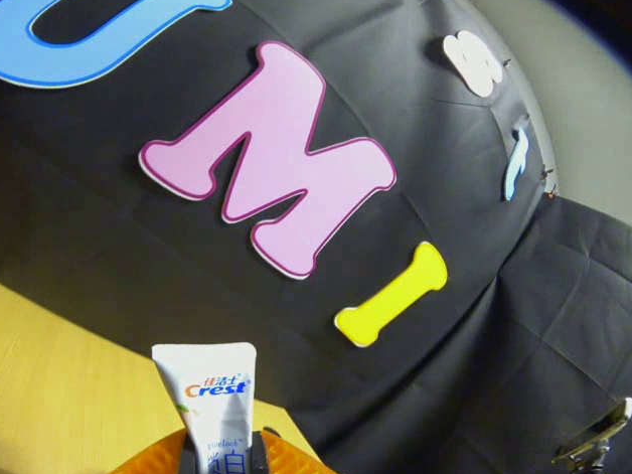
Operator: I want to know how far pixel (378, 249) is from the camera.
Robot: 0.644 metres
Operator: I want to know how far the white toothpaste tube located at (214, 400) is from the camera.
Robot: 0.097 metres
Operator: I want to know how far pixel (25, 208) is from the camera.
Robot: 0.315 metres
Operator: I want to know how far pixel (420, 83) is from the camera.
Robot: 0.563 metres
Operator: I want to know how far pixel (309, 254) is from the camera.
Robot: 0.566 metres
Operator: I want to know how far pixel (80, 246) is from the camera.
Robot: 0.377 metres
